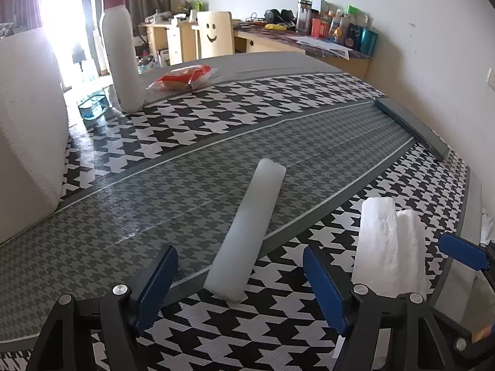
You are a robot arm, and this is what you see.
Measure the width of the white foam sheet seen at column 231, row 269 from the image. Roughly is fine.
To grasp the white foam sheet seen at column 231, row 269, the gripper must open about 22 millimeters.
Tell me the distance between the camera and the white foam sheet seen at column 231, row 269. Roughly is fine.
In camera coordinates, the white foam sheet seen at column 231, row 269 has a depth of 111 millimeters.
